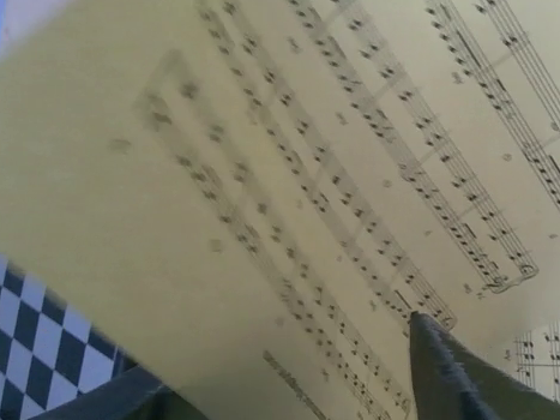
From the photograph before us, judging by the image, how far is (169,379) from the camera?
94mm

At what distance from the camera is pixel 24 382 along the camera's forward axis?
0.45 m

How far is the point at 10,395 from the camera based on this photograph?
1.536 feet

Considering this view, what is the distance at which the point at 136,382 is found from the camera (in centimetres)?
9.5

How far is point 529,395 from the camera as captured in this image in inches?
3.14

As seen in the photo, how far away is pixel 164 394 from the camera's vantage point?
3.49 inches
